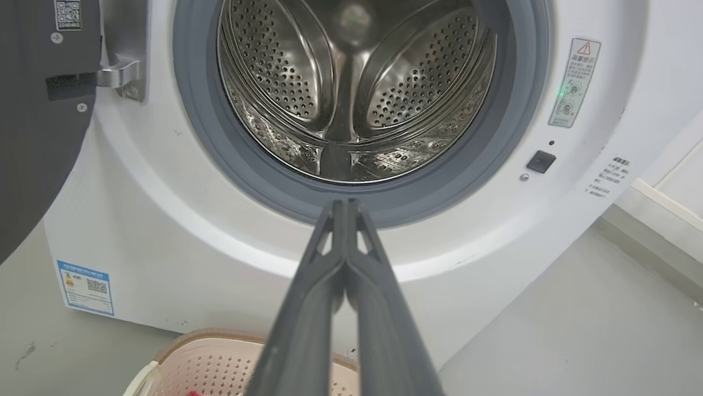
Ranking the point at x=286, y=250 and the point at x=27, y=282 by depth, the farther comes out as the point at x=27, y=282.
Ranking the point at x=399, y=93 and the point at x=632, y=125 by depth, the farther comes out as the point at x=399, y=93.
Ranking the point at x=93, y=273 and the point at x=204, y=157 by depth, the farther comes out as the point at x=93, y=273.
Seen from the camera, the point at x=176, y=78 lies at a depth of 31.7 cm.
